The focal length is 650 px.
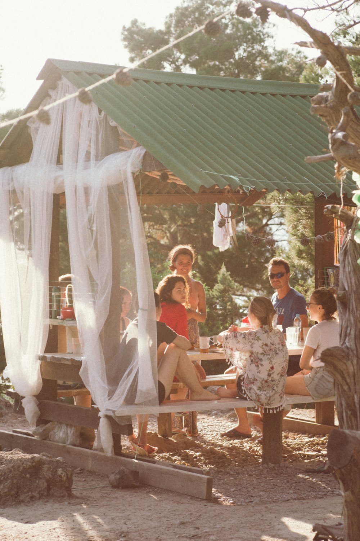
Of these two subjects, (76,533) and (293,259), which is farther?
(293,259)

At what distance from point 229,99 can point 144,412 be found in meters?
3.51

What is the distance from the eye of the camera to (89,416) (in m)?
5.58

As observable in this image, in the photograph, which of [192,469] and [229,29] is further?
[229,29]

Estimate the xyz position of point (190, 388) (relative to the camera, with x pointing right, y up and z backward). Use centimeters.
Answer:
(9, -100, -552)

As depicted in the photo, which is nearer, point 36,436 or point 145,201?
point 36,436

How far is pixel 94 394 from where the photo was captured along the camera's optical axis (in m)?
5.27

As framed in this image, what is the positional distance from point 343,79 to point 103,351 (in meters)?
3.12

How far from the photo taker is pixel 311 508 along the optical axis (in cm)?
439

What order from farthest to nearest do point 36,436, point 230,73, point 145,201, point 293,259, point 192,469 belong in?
point 230,73 > point 293,259 > point 145,201 > point 36,436 > point 192,469

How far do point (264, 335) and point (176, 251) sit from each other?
1881 mm

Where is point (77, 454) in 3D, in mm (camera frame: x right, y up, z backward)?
(-881, -1578, -5629)

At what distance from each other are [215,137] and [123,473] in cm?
295

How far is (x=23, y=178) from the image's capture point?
20.5 feet

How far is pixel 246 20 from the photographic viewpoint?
18.8 metres

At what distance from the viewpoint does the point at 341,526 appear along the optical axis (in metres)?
3.36

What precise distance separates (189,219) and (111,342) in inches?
484

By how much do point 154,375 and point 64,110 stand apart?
103 inches

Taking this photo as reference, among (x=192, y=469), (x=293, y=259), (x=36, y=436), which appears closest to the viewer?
(x=192, y=469)

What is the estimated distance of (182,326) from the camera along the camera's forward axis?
243 inches

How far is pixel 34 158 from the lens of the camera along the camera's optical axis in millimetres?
6262

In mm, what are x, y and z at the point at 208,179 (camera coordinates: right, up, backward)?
(215, 691, -4977)

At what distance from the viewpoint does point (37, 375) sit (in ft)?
20.2
